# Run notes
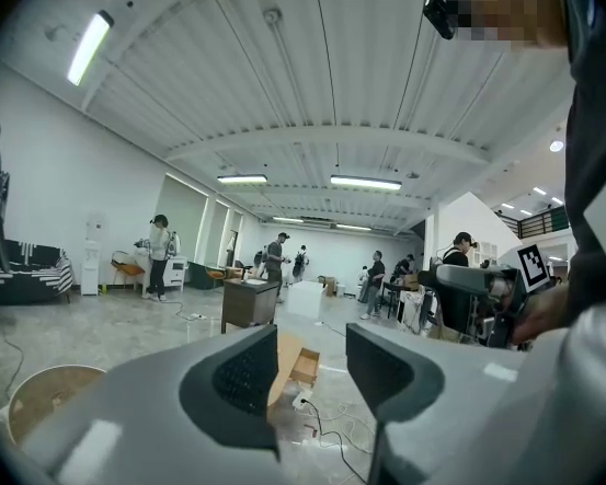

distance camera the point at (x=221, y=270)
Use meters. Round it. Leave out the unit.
3.9
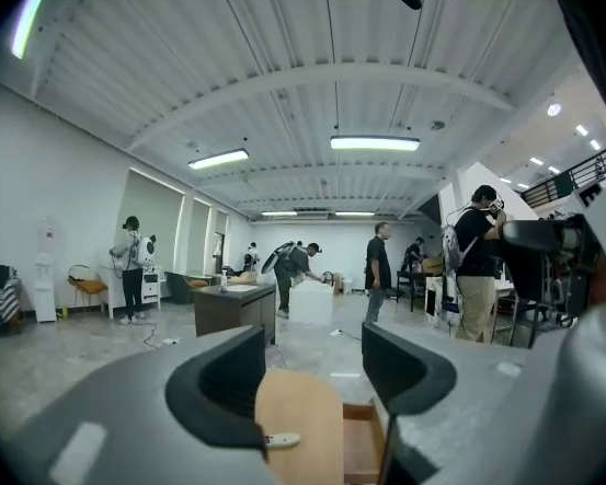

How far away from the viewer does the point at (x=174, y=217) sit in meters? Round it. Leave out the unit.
3.2
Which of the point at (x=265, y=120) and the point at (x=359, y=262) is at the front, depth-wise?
point at (x=265, y=120)
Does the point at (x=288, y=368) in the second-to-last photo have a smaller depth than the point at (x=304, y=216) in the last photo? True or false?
True.
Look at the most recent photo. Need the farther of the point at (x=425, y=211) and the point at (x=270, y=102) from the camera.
point at (x=425, y=211)
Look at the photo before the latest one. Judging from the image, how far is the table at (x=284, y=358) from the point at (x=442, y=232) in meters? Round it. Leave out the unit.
3.3
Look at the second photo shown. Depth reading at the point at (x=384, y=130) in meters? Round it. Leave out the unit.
1.9
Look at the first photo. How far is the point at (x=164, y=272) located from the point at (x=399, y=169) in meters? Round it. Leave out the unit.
4.7
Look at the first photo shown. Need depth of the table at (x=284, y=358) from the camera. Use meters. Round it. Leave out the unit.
1.0
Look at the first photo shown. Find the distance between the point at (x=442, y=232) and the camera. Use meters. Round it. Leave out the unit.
2.5
